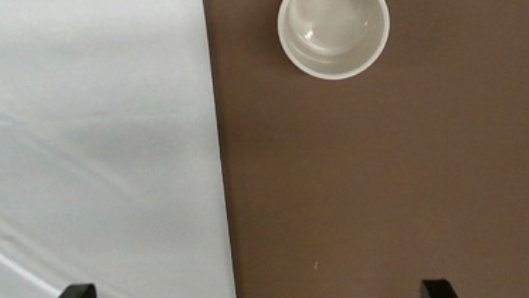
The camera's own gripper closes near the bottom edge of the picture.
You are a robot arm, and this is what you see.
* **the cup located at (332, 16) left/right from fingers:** Right by 0.05 metres.
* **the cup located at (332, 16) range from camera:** 0.54 metres.
